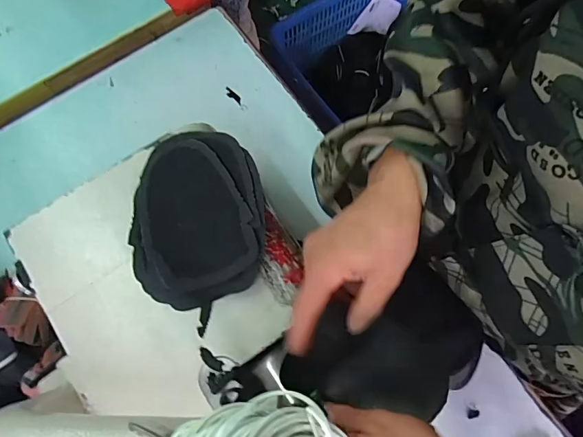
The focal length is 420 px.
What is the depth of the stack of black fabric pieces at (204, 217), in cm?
37.5
